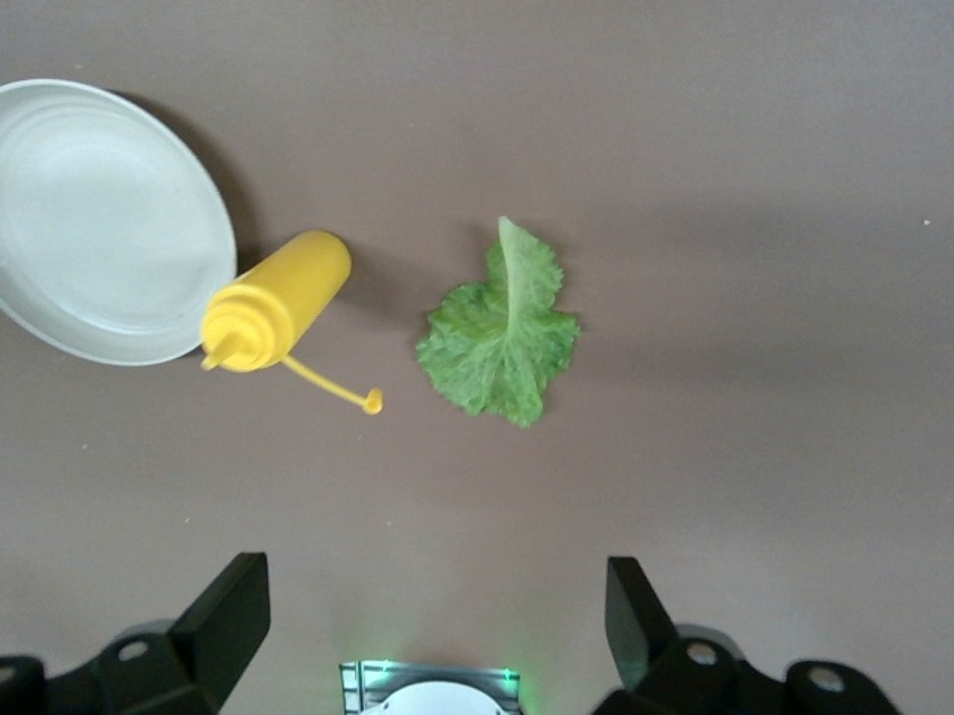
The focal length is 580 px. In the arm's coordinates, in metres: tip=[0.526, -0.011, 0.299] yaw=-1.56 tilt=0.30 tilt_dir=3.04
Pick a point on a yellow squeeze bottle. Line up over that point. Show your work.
Yellow squeeze bottle: pixel (257, 319)
Where the gripper would land: (475, 284)
Offset right in the image ≈ -0.105 m
Offset up in the image ≈ 0.024 m, after correcting for the viewing angle (in raw pixels, the point is below the landing spot)
Image right, in the arm's axes = (cos(yaw), sin(yaw)) = (cos(-1.56), sin(-1.56)) = (0.011, -1.000)
Image up, in the arm's axes = (-sin(yaw), cos(yaw)) = (1.000, 0.011)
Move = offset right × image right + offset up × image up = -0.105 × (0.011, -1.000) + 0.024 × (1.000, 0.011) = (0.023, 0.105) m
Goal = tip + move = (0.526, -0.011) + (0.023, 0.105) = (0.549, 0.094) m
Length of the move = √(0.023² + 0.105²) = 0.107 m
Lined up before moving (within 0.02 m)? 0.107 ≥ 0.02, so no
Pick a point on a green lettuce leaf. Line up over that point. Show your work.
Green lettuce leaf: pixel (498, 341)
Where the gripper would land: (475, 284)
Offset right in the image ≈ 0.017 m
Offset up in the image ≈ -0.038 m
Image right, in the arm's axes = (cos(yaw), sin(yaw)) = (cos(-1.56), sin(-1.56)) = (0.011, -1.000)
Image up, in the arm's axes = (-sin(yaw), cos(yaw)) = (1.000, 0.011)
Move = offset right × image right + offset up × image up = 0.017 × (0.011, -1.000) + (-0.038) × (1.000, 0.011) = (-0.038, -0.017) m
Goal = tip + move = (0.526, -0.011) + (-0.038, -0.017) = (0.488, -0.028) m
Length of the move = √((-0.038)² + (-0.017)²) = 0.042 m
Lined up before moving (within 0.02 m)? 0.042 ≥ 0.02, so no
